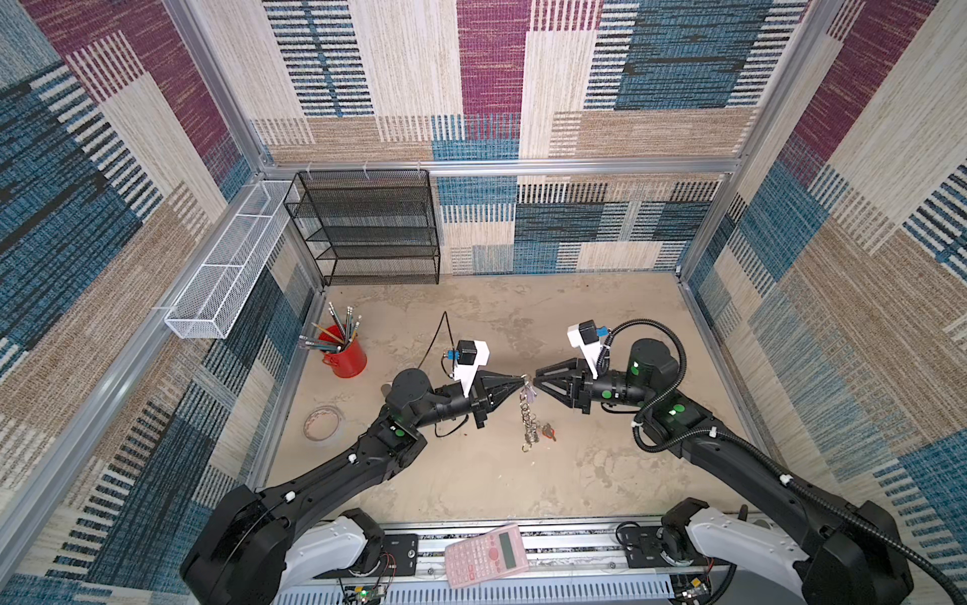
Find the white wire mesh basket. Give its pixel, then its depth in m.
(204, 309), 0.711 m
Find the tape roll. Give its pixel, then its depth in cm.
(321, 423), 93.1 cm
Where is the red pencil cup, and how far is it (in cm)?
(345, 354), 94.1 cm
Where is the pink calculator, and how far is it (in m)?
(491, 556), 0.737 m
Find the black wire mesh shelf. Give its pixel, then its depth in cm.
(361, 228), 111.8 cm
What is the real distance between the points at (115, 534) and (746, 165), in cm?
144.3
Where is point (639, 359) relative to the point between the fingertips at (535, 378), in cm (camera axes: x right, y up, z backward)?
14.4, 4.8, 11.6
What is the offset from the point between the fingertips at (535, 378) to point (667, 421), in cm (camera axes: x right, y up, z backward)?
18.3, -4.5, 12.2
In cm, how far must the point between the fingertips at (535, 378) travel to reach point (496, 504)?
31.8
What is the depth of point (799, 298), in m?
0.81
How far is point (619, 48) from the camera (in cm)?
77.2
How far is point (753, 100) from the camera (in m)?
0.86
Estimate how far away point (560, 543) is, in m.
0.78
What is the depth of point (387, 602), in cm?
70.8
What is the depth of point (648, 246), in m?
1.20
